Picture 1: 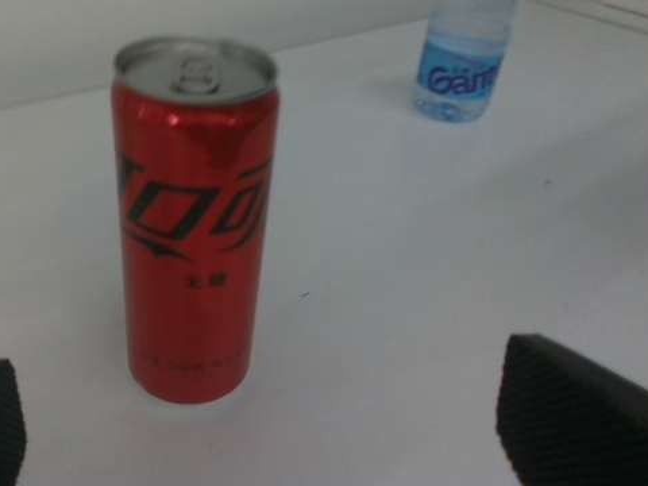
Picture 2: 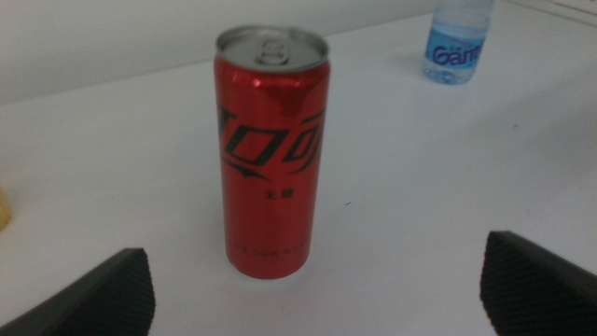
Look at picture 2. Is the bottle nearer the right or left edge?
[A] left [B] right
B
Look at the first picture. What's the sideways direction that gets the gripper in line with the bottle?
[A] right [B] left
A
